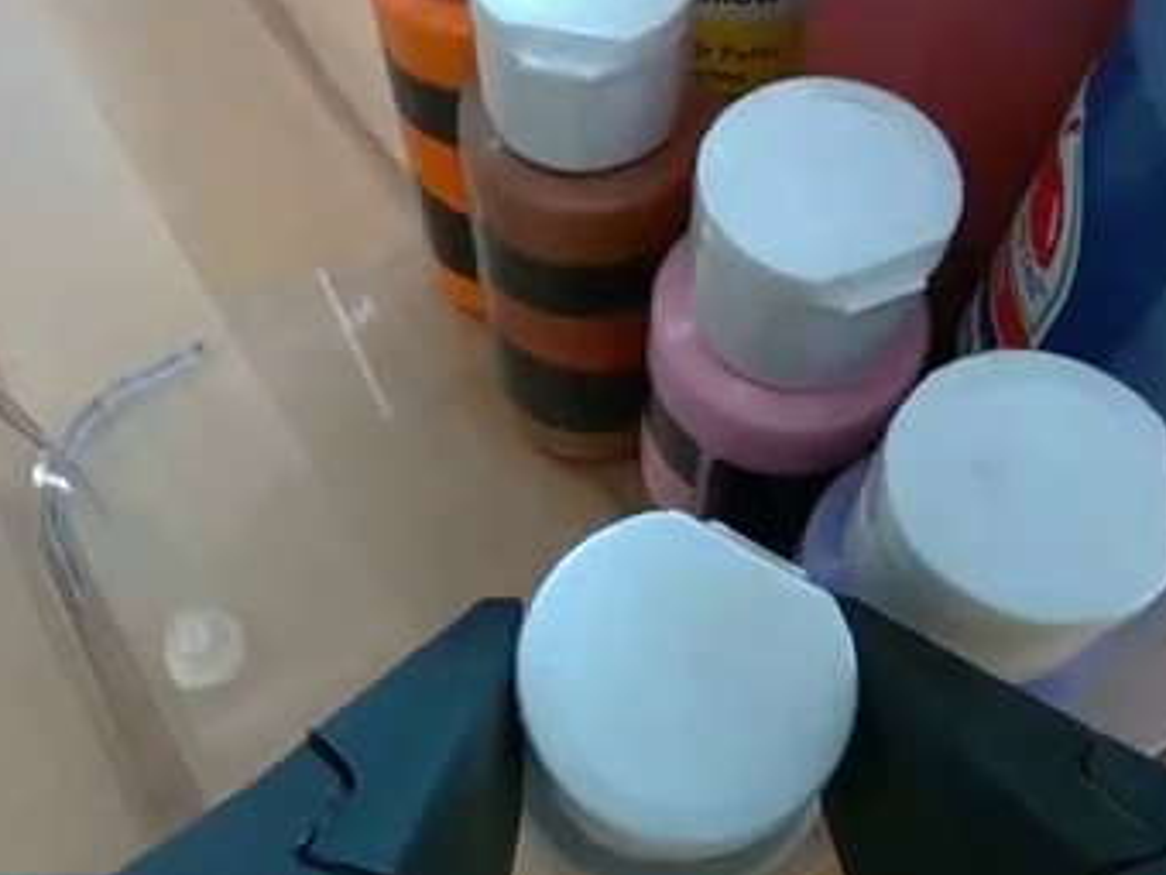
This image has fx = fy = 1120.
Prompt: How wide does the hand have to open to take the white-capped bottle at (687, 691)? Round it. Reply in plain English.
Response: In reality, the white-capped bottle at (687, 691) is 3 cm wide.

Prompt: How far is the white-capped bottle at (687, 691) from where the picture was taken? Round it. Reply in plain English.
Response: The depth of the white-capped bottle at (687, 691) is 9 cm.

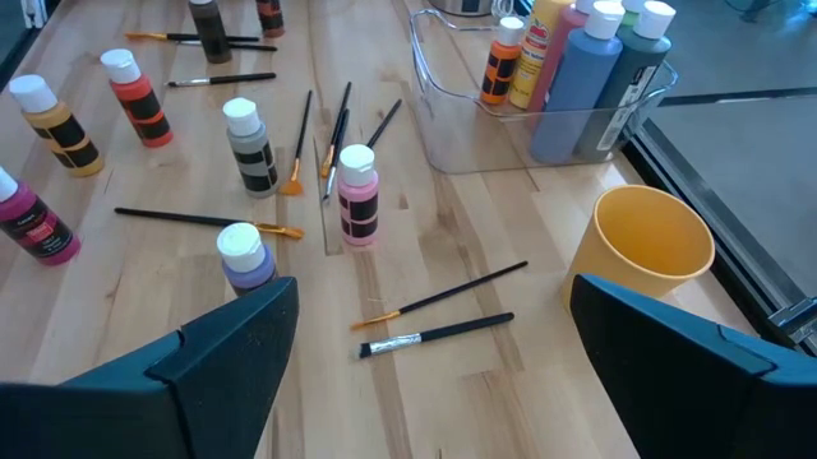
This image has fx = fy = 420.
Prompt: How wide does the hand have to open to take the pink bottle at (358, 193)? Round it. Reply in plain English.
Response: In reality, the pink bottle at (358, 193) is 3 cm wide.

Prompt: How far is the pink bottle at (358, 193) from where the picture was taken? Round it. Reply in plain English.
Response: The depth of the pink bottle at (358, 193) is 33 cm.

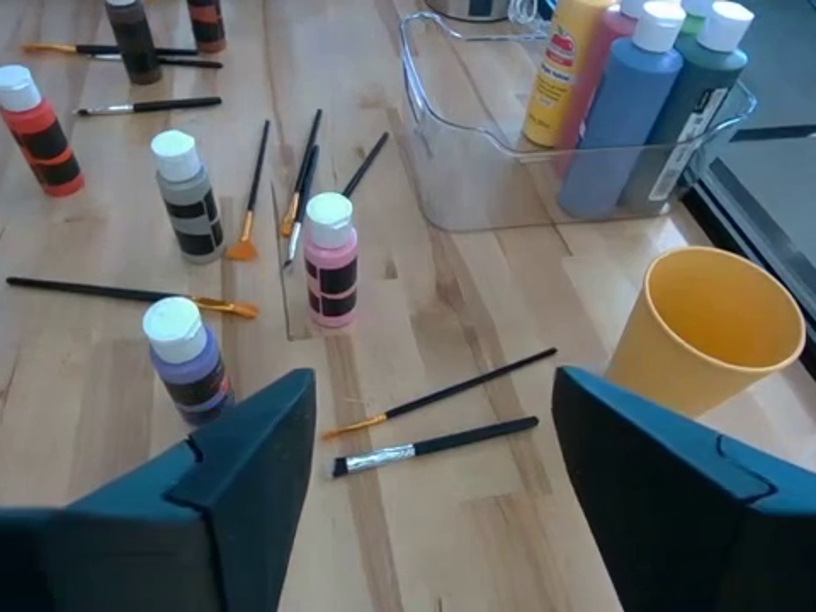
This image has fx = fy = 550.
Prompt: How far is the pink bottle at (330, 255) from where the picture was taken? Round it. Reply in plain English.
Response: The depth of the pink bottle at (330, 255) is 33 cm.

